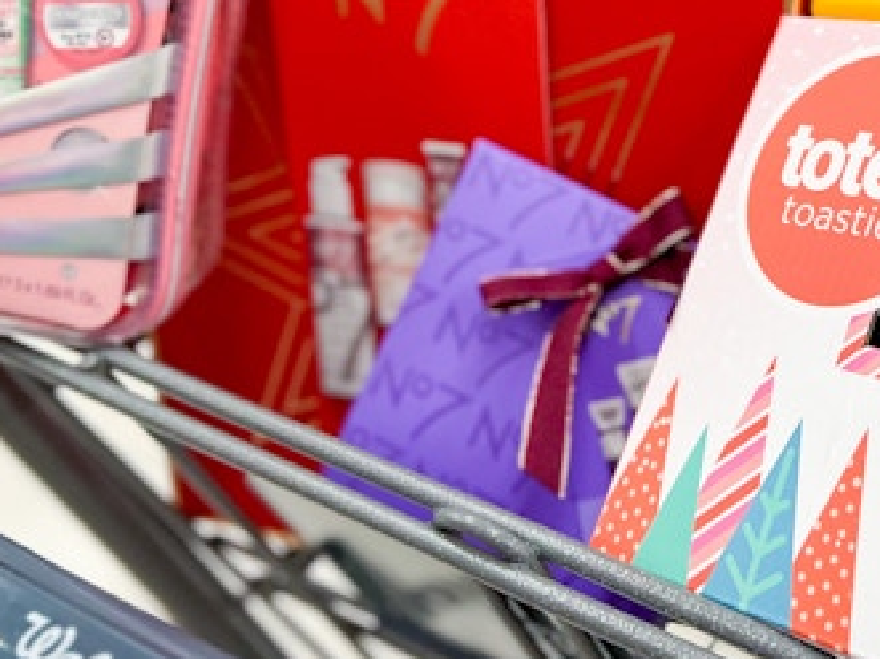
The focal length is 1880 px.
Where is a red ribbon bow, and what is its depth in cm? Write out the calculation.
Pixel: (567, 333)
Endpoints: (519, 463), (668, 187)
Apparent size = sqrt((668 - 519)^2 + (463 - 187)^2) = 314 px
Real size ≈ 10.1 cm
Distance = focal length * real size / apparent size = 1880 * 10.1 / 314 = 60.5 cm
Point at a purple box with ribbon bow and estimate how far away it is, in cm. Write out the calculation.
Pixel: (522, 338)
Endpoints: (458, 487), (586, 189)
Apparent size = sqrt((586 - 458)^2 + (487 - 189)^2) = 324 px
Real size ≈ 10.7 cm
Distance = focal length * real size / apparent size = 1880 * 10.7 / 324 = 62.1 cm
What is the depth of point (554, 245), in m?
0.625
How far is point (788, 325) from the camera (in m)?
0.521
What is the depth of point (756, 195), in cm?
54.9
